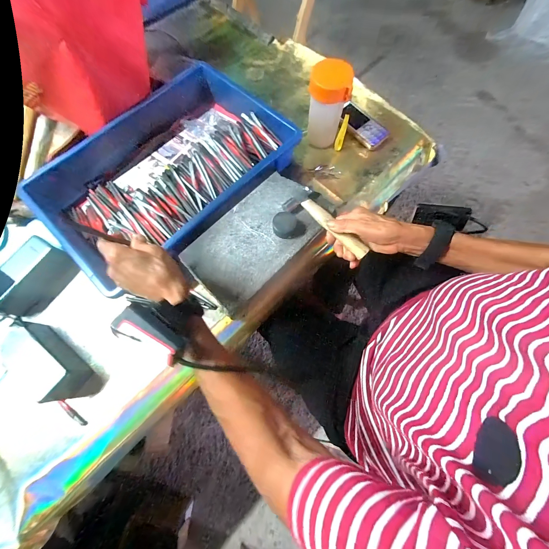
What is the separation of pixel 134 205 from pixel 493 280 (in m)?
0.514

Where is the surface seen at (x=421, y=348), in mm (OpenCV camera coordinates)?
(161, 82, 268)

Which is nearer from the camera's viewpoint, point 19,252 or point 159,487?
point 19,252

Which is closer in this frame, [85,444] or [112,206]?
[85,444]

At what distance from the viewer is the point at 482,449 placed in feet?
0.525

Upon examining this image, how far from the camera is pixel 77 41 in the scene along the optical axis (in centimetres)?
37.7

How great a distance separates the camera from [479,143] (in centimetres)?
126.8

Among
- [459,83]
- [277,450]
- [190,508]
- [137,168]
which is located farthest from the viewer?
[459,83]

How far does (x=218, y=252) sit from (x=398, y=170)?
414 mm

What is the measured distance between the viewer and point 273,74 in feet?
1.915

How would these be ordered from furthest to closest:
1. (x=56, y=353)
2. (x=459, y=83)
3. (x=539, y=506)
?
(x=459, y=83)
(x=56, y=353)
(x=539, y=506)

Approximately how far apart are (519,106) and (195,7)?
169.6 cm

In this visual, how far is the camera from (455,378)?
0.682ft

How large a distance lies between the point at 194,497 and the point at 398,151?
43.23 inches

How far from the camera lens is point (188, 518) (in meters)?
0.703

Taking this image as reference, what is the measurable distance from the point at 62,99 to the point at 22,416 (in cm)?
54.6

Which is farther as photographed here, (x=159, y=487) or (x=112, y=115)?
(x=159, y=487)

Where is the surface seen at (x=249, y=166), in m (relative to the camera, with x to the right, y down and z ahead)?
(-0.046, -0.198, 0.447)

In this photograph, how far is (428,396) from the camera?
0.220 meters

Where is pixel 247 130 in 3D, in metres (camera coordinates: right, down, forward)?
(-0.052, -0.274, 0.466)

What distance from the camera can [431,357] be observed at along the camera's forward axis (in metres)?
0.247

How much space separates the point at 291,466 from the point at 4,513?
451 millimetres

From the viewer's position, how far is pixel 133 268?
10.38 inches
